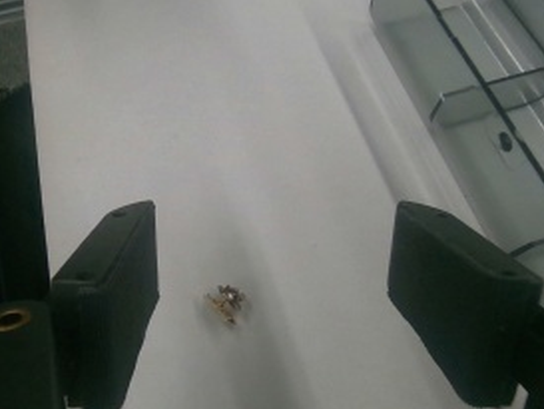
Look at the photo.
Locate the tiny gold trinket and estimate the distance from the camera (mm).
(228, 304), 154 mm
